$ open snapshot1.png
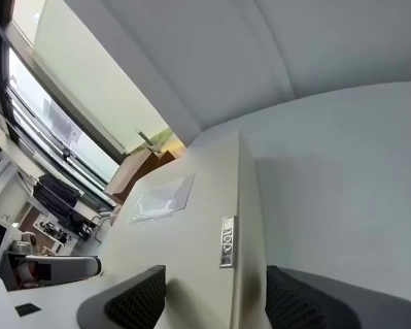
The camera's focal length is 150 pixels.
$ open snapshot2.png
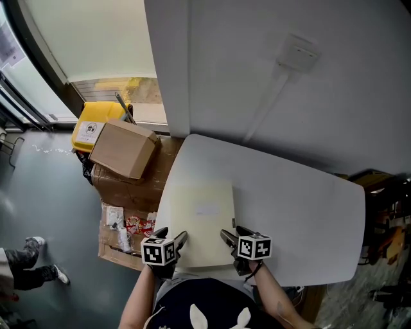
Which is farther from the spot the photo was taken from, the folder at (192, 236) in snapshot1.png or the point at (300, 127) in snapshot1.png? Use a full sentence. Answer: Of the pair the folder at (192, 236) in snapshot1.png and the point at (300, 127) in snapshot1.png, the one farther out is the point at (300, 127) in snapshot1.png.
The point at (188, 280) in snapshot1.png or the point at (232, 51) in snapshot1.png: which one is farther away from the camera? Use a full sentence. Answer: When the point at (188, 280) in snapshot1.png and the point at (232, 51) in snapshot1.png are compared by camera distance, the farther is the point at (232, 51) in snapshot1.png.
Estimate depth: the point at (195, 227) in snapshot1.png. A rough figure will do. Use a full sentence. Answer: The photo places the point at (195, 227) in snapshot1.png at a depth of 11 centimetres.
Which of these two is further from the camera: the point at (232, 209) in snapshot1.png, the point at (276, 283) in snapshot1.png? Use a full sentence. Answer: As for the point at (232, 209) in snapshot1.png and the point at (276, 283) in snapshot1.png, the farther away is the point at (232, 209) in snapshot1.png.
